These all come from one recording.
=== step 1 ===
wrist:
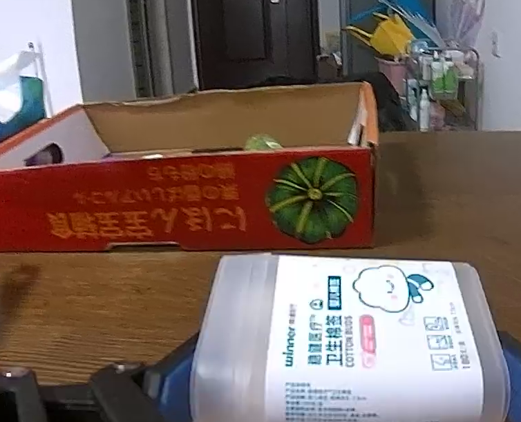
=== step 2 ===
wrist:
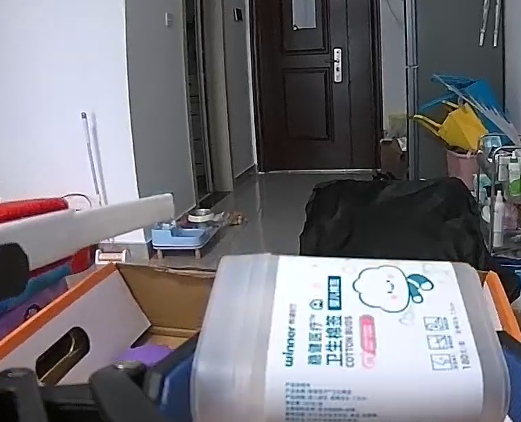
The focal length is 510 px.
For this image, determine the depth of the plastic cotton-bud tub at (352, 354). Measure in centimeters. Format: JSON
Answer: {"estimate_cm": 11.6}
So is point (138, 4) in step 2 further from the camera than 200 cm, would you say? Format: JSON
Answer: {"estimate": true}
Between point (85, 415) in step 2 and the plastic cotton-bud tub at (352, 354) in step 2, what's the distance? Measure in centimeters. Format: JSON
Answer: {"estimate_cm": 6.2}
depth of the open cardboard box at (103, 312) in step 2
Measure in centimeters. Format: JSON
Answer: {"estimate_cm": 41.5}
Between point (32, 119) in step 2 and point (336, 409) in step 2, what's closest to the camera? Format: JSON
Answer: {"estimate": "point (336, 409) in step 2"}
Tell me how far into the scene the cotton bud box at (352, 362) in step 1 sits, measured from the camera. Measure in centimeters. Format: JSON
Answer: {"estimate_cm": 11.4}
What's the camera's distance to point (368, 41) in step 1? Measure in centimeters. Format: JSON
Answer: {"estimate_cm": 258.4}
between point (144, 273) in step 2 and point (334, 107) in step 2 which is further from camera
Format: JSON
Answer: {"estimate": "point (334, 107) in step 2"}
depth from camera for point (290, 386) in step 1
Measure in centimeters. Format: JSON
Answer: {"estimate_cm": 11.0}
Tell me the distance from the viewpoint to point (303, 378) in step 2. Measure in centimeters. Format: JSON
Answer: {"estimate_cm": 11.1}
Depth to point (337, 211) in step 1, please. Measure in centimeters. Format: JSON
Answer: {"estimate_cm": 32.3}
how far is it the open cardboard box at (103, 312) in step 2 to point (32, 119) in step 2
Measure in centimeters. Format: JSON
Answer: {"estimate_cm": 271.5}
